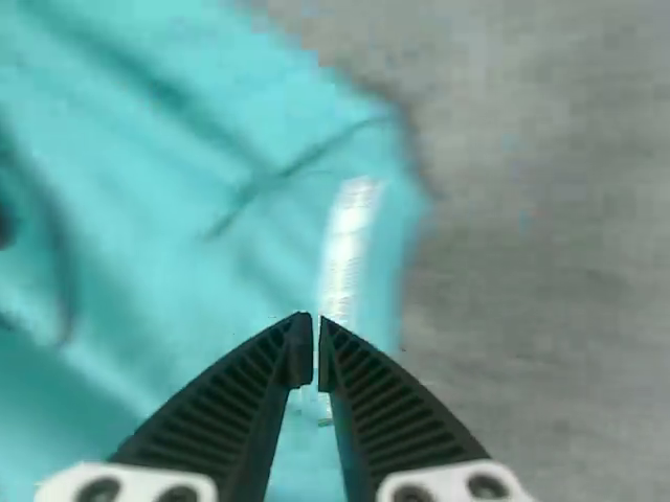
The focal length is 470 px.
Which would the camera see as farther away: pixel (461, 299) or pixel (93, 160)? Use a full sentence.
Seen from the camera, of pixel (461, 299) and pixel (93, 160) the further one is pixel (461, 299).

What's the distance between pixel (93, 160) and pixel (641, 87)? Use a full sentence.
The Euclidean distance from pixel (93, 160) to pixel (641, 87) measures 20.1 cm.

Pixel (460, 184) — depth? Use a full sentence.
Along the camera's viewing axis, pixel (460, 184) is 18.0 cm out.

